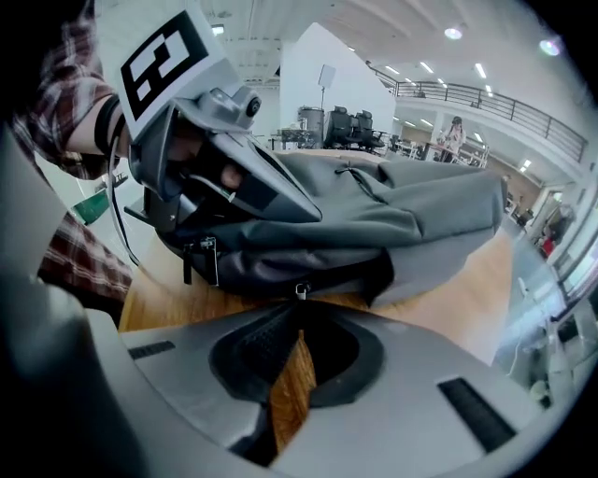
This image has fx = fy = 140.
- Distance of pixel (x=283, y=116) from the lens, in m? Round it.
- 2.52 metres
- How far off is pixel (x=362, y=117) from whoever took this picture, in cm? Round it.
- 267 centimetres
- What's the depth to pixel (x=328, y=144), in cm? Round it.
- 317 centimetres
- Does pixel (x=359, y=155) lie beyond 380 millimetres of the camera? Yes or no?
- Yes
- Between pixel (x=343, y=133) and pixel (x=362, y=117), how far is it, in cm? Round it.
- 64 centimetres
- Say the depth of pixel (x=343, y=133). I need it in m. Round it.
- 2.89 metres
